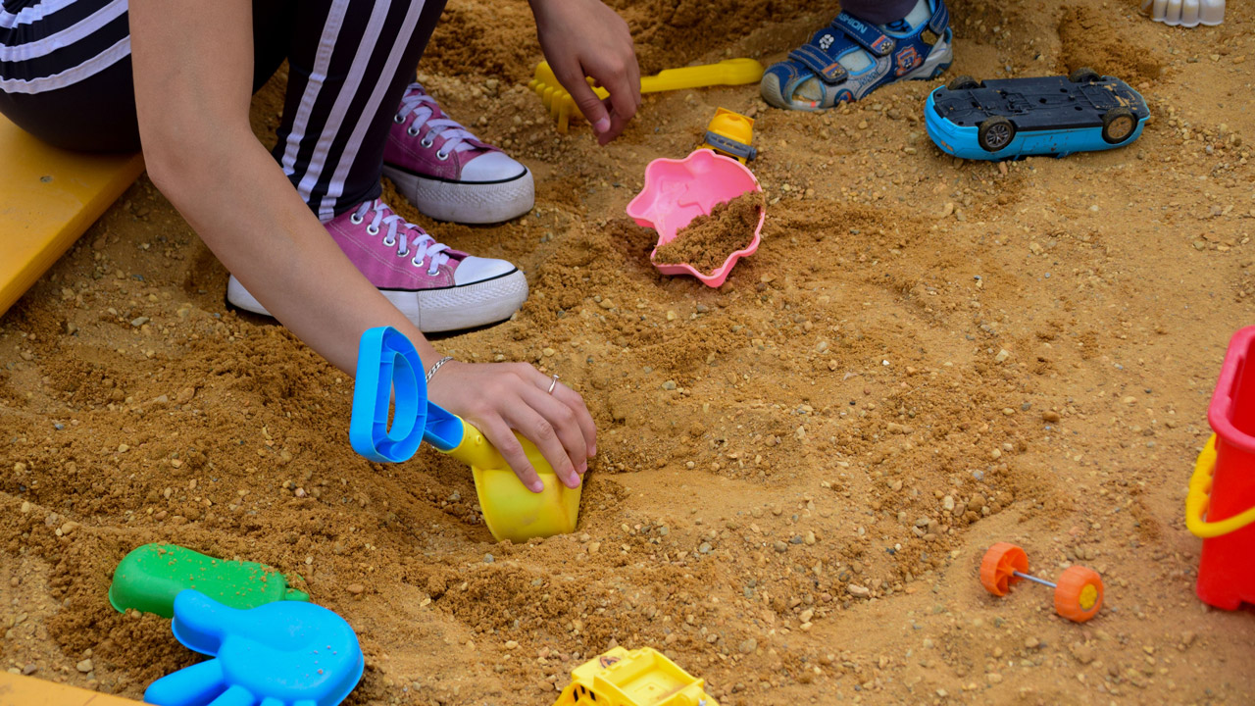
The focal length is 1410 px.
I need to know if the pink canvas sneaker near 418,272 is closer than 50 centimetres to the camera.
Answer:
no
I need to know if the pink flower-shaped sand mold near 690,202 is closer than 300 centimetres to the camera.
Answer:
yes
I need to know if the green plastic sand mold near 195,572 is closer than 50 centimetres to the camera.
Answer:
no
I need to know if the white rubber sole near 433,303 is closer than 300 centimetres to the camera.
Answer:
yes
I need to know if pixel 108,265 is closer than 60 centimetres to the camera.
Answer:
no
